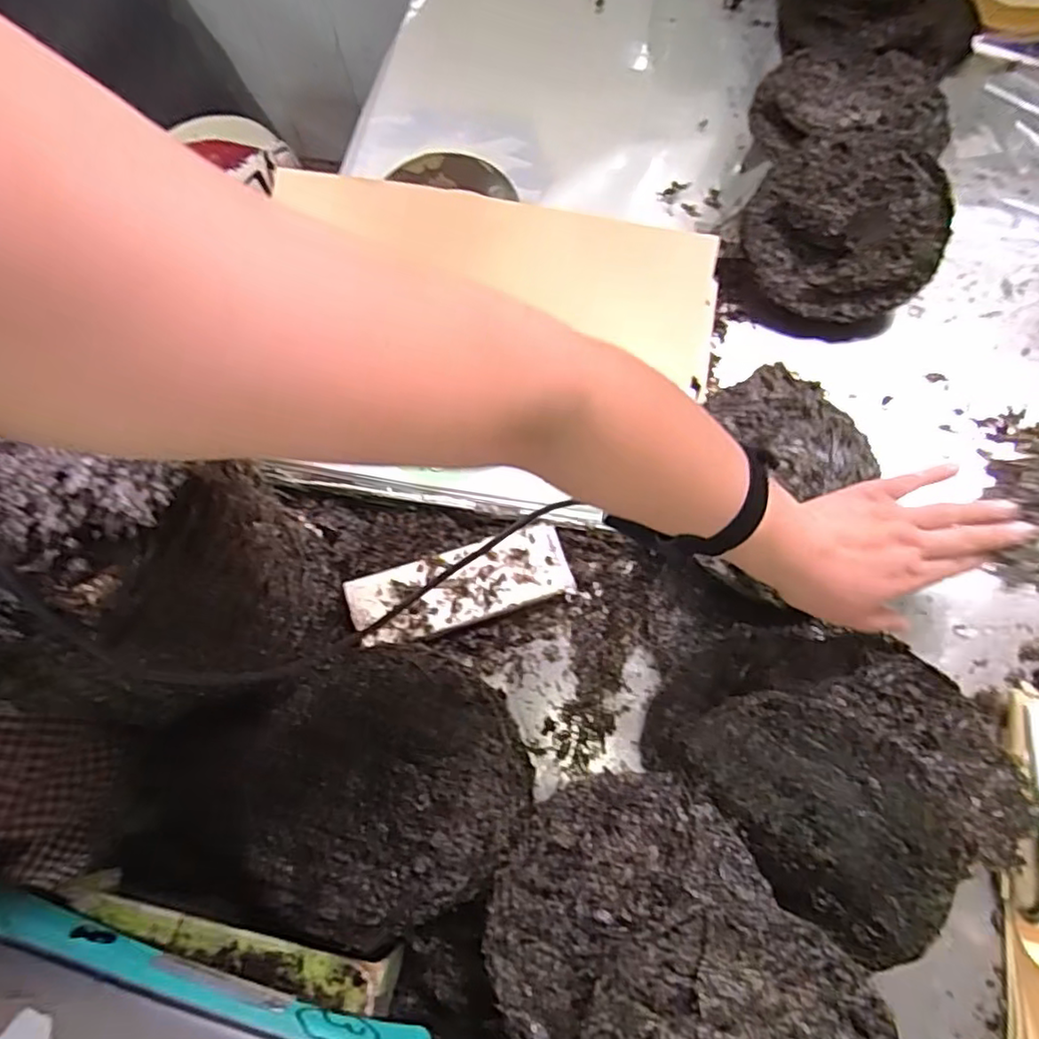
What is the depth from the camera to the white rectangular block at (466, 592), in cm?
60.3
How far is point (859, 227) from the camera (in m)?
0.649
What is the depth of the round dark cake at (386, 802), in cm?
47.2
